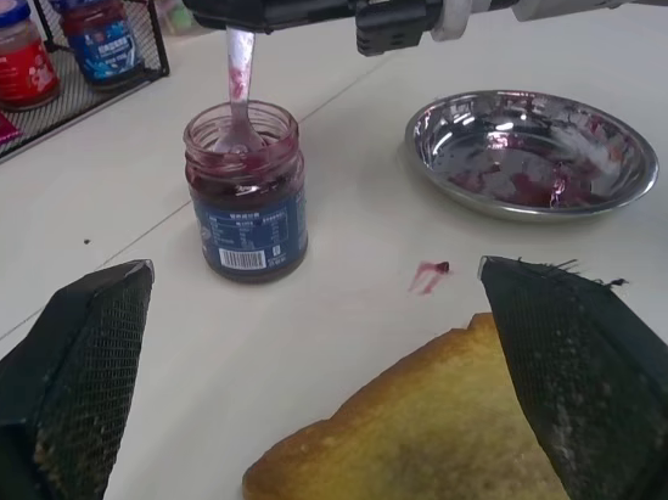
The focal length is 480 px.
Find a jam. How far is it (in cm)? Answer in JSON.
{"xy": [247, 194], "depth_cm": 21.2}
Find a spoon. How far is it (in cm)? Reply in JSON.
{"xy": [242, 139], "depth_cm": 21.8}
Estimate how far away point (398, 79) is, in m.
0.421
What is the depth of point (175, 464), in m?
0.186
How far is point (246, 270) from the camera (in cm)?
24.3
